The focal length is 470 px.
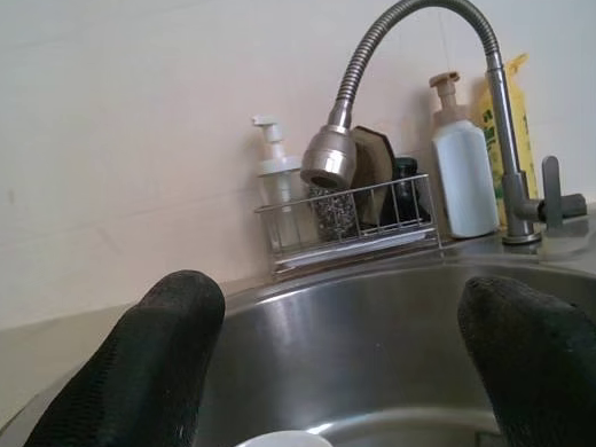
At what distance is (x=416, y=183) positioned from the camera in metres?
0.524

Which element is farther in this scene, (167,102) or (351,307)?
(167,102)

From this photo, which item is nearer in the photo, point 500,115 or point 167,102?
point 500,115

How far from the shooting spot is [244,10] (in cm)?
58.2

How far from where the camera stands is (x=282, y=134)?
0.555 meters

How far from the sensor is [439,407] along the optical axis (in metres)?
0.475

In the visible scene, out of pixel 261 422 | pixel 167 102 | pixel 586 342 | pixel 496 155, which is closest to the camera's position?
pixel 586 342

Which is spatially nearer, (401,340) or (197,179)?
(401,340)

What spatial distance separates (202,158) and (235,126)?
0.192 feet

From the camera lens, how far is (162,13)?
0.588 meters

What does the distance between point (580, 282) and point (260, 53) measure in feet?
1.424

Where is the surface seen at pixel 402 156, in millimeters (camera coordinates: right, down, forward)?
(131, -84, 587)

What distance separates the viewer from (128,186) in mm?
610

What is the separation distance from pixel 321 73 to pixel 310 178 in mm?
267

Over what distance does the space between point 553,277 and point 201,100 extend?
1.454ft

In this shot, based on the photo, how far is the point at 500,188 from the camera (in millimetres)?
522

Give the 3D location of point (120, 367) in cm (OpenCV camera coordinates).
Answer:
(-2.4, 2.0, 6.4)

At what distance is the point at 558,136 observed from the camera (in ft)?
1.871

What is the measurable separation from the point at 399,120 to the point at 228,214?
0.807ft

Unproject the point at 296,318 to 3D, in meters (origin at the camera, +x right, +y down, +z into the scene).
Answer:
(-0.002, 0.102, 0.497)

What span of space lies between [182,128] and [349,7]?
0.253 m

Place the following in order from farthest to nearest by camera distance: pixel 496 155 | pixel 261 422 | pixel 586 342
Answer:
pixel 496 155
pixel 261 422
pixel 586 342

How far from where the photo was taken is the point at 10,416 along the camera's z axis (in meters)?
0.320
